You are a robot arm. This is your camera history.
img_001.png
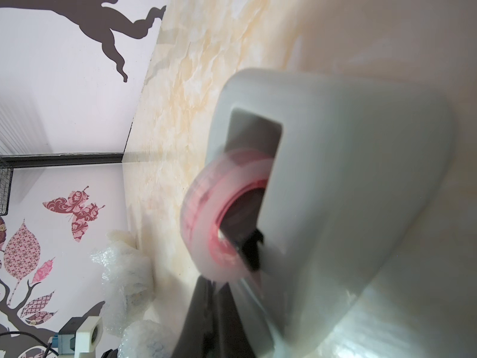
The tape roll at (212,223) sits 2.6 inches from the camera.
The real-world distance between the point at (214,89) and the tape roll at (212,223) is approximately 5.2 inches.
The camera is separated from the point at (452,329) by 2.8 inches.
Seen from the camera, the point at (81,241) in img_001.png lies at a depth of 26.6 inches.
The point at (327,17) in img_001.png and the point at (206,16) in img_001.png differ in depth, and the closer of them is the point at (327,17) in img_001.png.
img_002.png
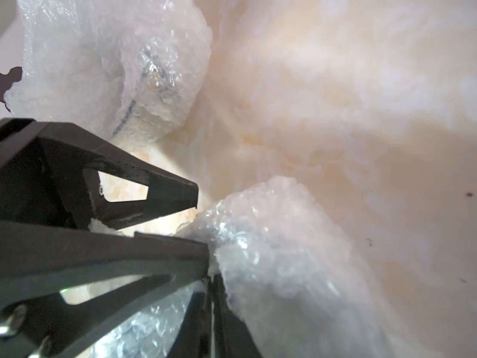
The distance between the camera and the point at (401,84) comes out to 4.1 inches.
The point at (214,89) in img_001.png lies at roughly 6.5 inches from the camera.
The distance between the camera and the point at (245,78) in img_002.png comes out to 5.8 inches.
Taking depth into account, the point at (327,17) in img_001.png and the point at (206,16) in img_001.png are 4.9 inches apart.
